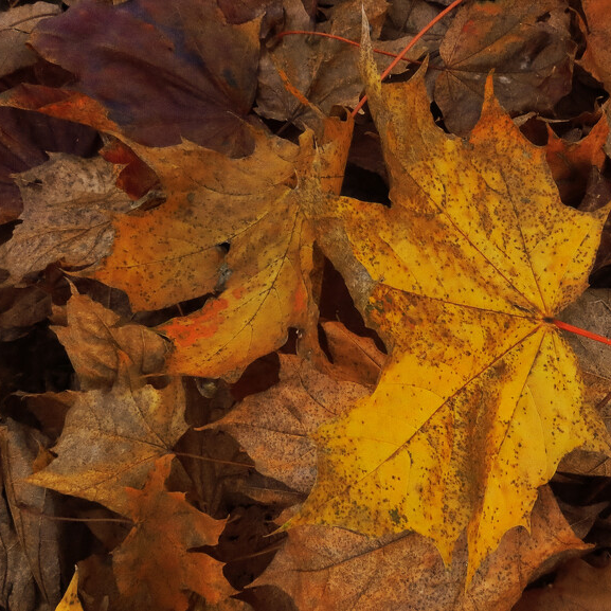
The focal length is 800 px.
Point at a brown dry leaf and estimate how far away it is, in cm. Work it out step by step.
Pixel: (262, 258)
Opposite edges: (204, 376), (330, 120)
Size in pixels = √((330 − 204)² + (376 − 120)²) = 285 px
Physical size ≈ 9.2 cm
Distance = focal length × physical size ÷ size in pixels = 800 × 9.2 ÷ 285 = 25.8 cm
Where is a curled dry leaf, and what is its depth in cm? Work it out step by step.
Pixel: (457, 335)
Opposite edges: (445, 556), (488, 83)
Size in pixels = √((488 − 445)² + (556 − 83)²) = 475 px
Physical size ≈ 13.4 cm
Distance = focal length × physical size ÷ size in pixels = 800 × 13.4 ÷ 475 = 22.6 cm
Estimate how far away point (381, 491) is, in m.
0.219
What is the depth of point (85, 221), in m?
0.286
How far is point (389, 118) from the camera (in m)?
0.217
